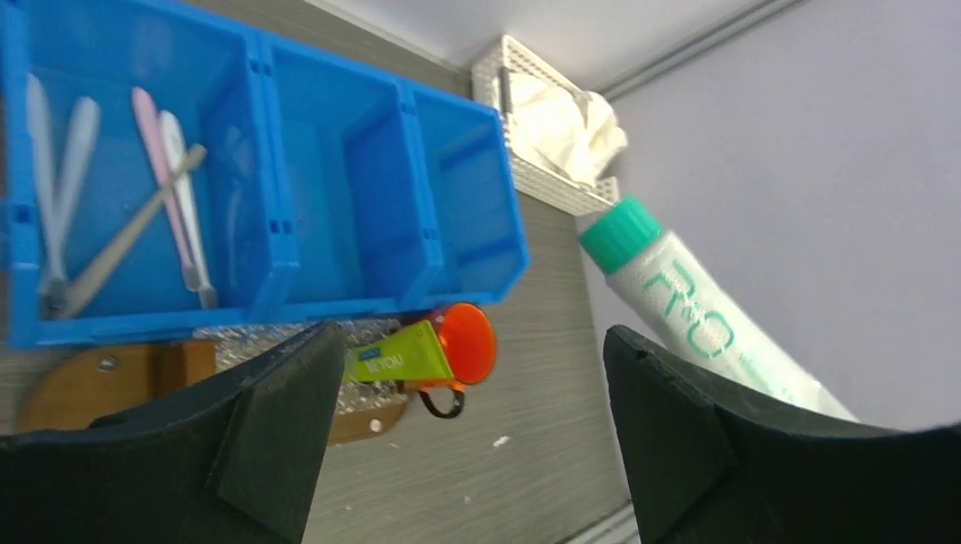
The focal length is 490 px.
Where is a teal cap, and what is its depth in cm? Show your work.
Pixel: (619, 237)
Opposite edges: (593, 259), (648, 211)
Size in pixels = sqrt((648 - 593)**2 + (259 - 211)**2) = 73 px
Actual size ~ 2.6 cm
Depth = focal length * actual size / size in pixels = 490 * 2.6 / 73 = 17.5 cm
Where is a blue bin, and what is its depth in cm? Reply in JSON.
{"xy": [351, 184], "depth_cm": 56.0}
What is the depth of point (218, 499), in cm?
7.8
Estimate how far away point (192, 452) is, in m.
0.07
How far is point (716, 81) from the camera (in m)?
0.79
